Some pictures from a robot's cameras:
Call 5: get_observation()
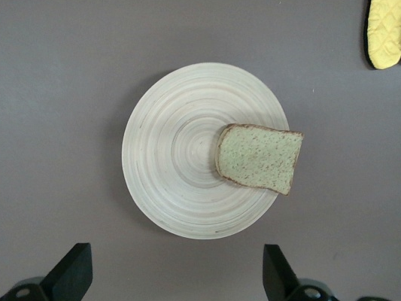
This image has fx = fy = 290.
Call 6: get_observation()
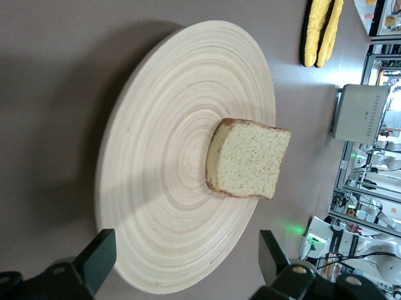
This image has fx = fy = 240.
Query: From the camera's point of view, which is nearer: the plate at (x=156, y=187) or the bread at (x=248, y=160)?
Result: Of the plate at (x=156, y=187) and the bread at (x=248, y=160), the shallower in depth is the plate.
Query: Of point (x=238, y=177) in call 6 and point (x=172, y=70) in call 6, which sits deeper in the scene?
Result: Comparing how far point (x=238, y=177) in call 6 and point (x=172, y=70) in call 6 are from the camera, the farther is point (x=238, y=177) in call 6.
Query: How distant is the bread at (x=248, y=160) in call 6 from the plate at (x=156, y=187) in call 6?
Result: The distance separating the plate at (x=156, y=187) in call 6 and the bread at (x=248, y=160) in call 6 is roughly 14.4 cm.
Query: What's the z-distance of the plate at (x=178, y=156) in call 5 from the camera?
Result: The scene depth at the plate at (x=178, y=156) in call 5 is 50.3 cm.
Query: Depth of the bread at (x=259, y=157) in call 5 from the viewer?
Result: The bread at (x=259, y=157) in call 5 is at a depth of 51.3 cm.
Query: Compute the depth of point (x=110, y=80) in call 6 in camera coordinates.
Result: In camera coordinates, point (x=110, y=80) in call 6 has a depth of 19.8 cm.
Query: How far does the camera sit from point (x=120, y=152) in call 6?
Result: The scene depth at point (x=120, y=152) in call 6 is 18.0 cm.
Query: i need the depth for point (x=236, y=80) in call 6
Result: The range from the camera to point (x=236, y=80) in call 6 is 30.1 cm.
